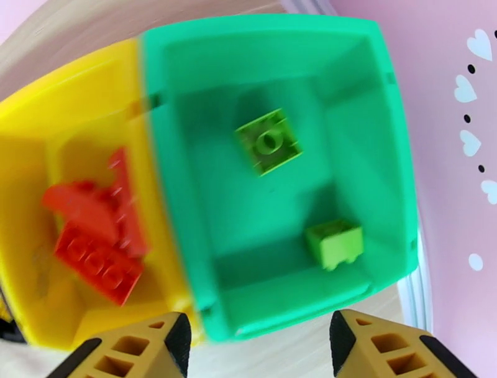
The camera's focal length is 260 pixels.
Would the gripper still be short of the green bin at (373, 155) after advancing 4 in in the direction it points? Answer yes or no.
no
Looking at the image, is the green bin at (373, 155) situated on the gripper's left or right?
right
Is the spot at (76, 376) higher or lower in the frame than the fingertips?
lower
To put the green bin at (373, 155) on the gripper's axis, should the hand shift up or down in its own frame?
up
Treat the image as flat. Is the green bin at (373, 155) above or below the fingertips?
above
